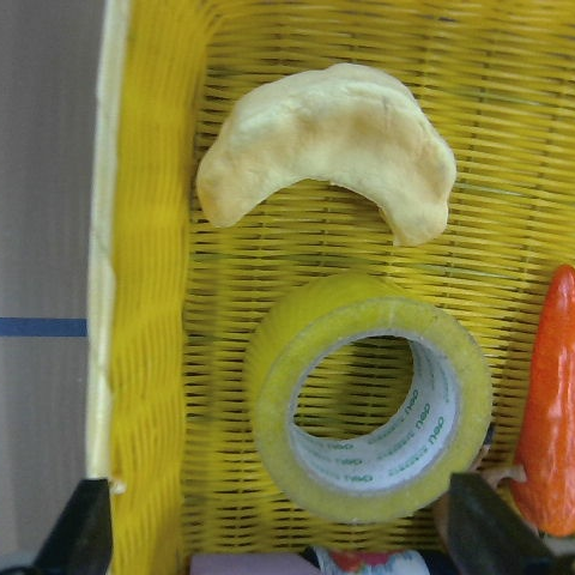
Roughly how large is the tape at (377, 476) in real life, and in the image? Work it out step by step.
Real span ≈ 11.9 cm
Opposite edges: (250, 346), (471, 460)
Span in the image = √((471 - 250)² + (460 - 346)²) = 249 px
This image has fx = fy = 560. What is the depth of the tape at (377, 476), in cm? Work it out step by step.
Depth = focal length · real span / span in the image = 560 · 11.9 / 249 = 26.8 cm
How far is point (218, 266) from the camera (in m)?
0.286
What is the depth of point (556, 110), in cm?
27.7
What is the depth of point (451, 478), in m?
0.144
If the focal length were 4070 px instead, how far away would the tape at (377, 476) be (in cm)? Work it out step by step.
Depth = focal length · real span / span in the image = 4070 · 11.9 / 249 = 194.5 cm
